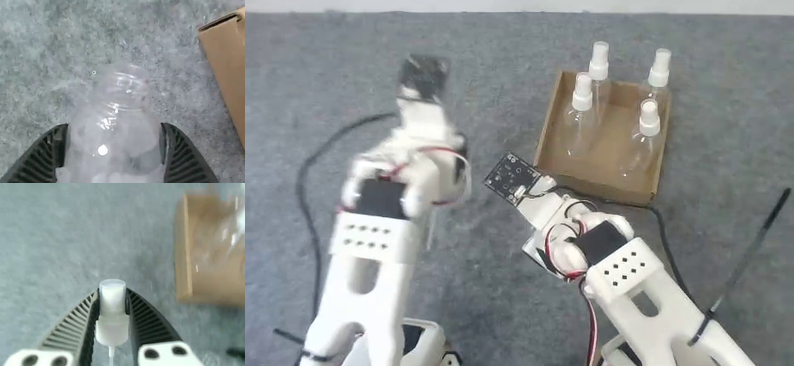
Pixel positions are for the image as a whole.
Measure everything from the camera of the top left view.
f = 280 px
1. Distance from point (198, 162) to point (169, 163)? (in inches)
~0.4 in
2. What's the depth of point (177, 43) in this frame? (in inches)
About 7.4 in.
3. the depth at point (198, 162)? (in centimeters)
Estimated at 10.6 cm.
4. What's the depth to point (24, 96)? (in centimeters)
Approximately 17.7 cm.
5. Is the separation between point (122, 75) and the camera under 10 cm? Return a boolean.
False
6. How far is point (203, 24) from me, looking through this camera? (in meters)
Point (203, 24) sits about 0.189 m away.
